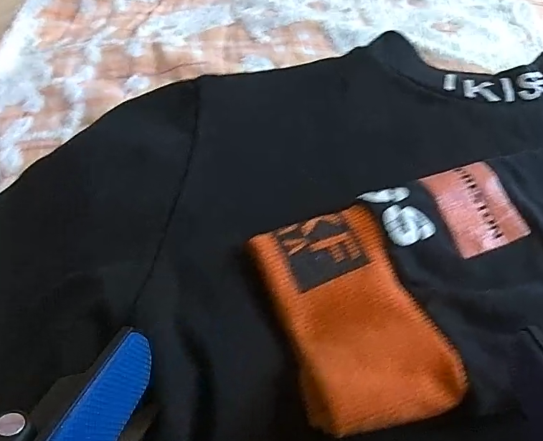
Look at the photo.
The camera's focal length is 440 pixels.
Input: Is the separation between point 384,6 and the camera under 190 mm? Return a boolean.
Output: False
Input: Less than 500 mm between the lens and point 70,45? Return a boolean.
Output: True
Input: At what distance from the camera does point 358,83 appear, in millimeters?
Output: I'd say 237 mm.
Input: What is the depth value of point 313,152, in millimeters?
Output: Maybe 204 mm.
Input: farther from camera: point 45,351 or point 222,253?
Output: Point 222,253 is more distant.
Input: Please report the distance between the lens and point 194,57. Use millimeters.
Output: 286 mm from the camera.
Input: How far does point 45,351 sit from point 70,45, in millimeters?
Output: It's about 263 mm.
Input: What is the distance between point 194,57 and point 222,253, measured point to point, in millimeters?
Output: I'd say 176 mm.
